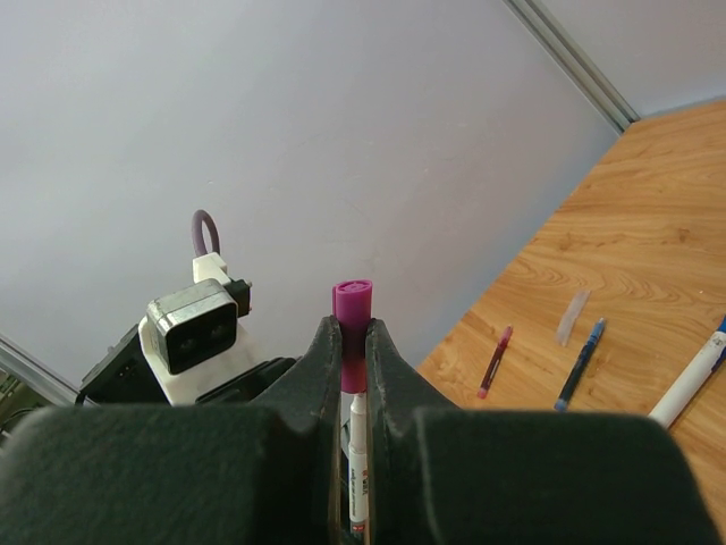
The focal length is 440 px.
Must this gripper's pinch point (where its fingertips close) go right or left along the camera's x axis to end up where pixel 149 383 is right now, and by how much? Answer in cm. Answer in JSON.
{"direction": "left", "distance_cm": 13.0}

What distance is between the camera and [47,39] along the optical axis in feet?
2.149

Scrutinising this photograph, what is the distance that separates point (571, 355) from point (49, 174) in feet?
2.575

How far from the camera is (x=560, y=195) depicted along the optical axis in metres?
0.828

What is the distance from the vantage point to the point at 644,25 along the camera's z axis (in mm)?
637

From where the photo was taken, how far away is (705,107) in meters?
0.632

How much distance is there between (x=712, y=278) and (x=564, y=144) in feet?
1.535

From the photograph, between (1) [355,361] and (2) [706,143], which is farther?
(2) [706,143]

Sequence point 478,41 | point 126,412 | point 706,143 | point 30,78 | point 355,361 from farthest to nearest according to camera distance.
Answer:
point 478,41 → point 30,78 → point 706,143 → point 355,361 → point 126,412

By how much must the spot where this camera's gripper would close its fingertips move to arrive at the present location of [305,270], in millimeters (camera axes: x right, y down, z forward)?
(-89, -18, 628)

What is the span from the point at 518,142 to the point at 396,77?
25.2 cm

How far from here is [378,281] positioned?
2.624 feet

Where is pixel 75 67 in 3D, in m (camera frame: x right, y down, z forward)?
(-0.435, -0.309, 0.667)

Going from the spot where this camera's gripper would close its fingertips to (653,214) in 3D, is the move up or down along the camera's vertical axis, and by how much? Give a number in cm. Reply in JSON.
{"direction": "up", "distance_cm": 9.0}

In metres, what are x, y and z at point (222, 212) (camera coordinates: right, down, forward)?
(-0.229, -0.095, 0.738)

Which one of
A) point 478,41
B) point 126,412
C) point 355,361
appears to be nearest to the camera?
point 126,412

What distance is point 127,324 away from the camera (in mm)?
733

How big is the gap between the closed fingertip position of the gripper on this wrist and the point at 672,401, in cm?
33.9

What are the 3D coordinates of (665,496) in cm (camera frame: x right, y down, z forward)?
(2.1, 1.6, 3.0)

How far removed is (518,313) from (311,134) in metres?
0.441

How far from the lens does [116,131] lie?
0.690 m

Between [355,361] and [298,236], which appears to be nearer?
[355,361]

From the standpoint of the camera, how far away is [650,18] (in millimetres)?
622

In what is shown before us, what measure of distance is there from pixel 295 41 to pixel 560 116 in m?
0.493

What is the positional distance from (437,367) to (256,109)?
0.515 m

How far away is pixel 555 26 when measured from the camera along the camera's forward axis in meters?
0.761
